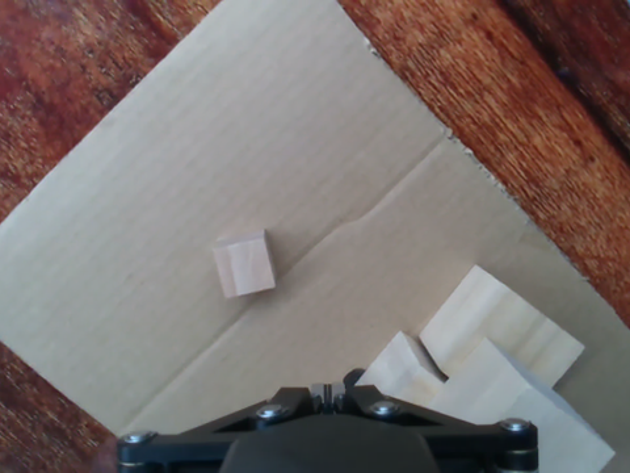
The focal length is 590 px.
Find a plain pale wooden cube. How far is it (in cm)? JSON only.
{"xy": [243, 255], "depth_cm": 33.9}
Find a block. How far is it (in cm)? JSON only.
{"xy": [484, 310], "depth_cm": 33.7}
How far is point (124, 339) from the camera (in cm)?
37.3
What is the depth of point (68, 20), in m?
0.342
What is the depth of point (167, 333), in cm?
37.4
